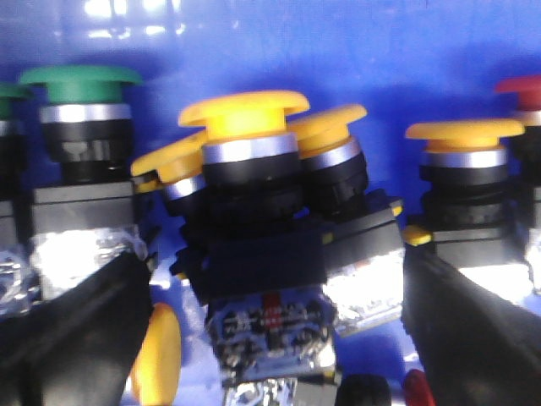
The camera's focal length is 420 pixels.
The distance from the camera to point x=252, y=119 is 12 centimetres.
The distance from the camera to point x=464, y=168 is 14 centimetres.
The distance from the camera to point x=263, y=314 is 12 centimetres.
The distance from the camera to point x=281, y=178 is 12 centimetres.
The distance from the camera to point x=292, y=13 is 16 centimetres.
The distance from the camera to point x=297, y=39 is 16 centimetres.
